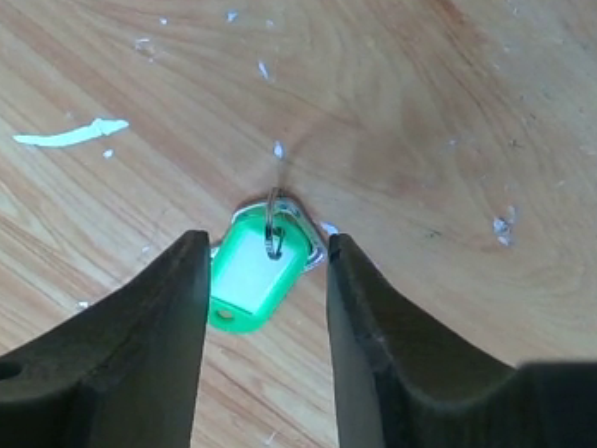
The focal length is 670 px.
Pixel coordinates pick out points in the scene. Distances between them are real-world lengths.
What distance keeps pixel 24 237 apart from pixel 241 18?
99 millimetres

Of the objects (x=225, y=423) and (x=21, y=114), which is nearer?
(x=21, y=114)

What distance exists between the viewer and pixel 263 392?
0.218 m

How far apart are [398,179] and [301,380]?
0.081 meters

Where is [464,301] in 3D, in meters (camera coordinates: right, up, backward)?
(0.044, -0.020, -0.179)

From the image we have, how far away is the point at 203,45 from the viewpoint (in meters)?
0.148

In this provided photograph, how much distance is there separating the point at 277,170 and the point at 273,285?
3.4 cm

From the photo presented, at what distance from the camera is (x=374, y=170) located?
0.525 ft

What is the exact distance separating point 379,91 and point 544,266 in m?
0.062

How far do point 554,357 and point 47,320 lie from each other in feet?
0.505

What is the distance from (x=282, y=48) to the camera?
0.145 meters

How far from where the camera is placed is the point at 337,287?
4.88 inches

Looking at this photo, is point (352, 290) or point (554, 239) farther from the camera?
point (554, 239)

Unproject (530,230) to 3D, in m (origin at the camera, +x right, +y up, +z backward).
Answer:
(0.056, -0.001, -0.162)

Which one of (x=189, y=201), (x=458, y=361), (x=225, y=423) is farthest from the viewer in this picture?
(x=225, y=423)

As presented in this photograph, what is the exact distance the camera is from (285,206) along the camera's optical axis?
0.557 feet

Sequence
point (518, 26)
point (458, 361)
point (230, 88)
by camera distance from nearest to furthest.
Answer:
point (458, 361)
point (518, 26)
point (230, 88)

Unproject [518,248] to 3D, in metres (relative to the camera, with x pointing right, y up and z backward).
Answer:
(0.054, -0.006, -0.165)

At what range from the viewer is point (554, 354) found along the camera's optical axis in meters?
0.184

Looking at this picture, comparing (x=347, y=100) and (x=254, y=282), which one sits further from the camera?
(x=254, y=282)

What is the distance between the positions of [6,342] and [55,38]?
0.390ft

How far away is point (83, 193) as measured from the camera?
0.182 metres

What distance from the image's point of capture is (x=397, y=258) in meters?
0.175
